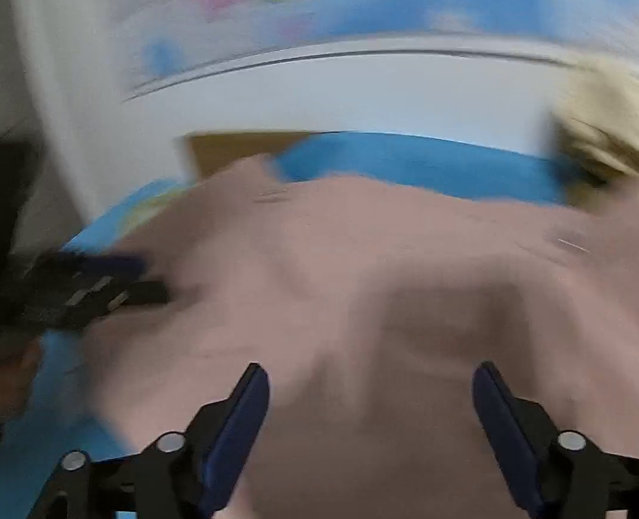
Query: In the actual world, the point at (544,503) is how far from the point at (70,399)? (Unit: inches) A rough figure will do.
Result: 11 inches
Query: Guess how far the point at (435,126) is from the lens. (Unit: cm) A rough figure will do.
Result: 36 centimeters
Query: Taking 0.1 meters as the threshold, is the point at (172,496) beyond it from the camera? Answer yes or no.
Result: no
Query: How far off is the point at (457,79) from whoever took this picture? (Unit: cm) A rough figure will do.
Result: 32 centimeters
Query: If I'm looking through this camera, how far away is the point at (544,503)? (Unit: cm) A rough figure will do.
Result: 5 centimeters
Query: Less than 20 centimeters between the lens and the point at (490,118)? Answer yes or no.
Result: no
